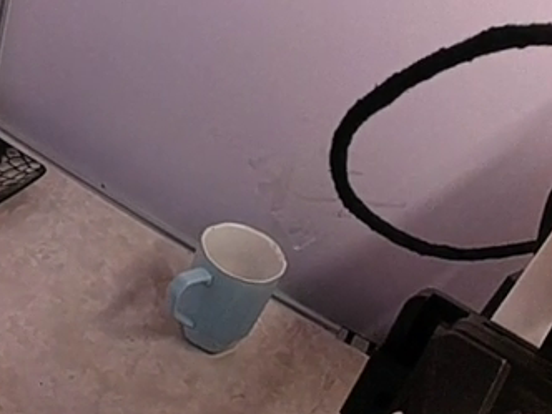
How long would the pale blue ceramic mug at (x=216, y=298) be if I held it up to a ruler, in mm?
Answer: My estimate is 129 mm.
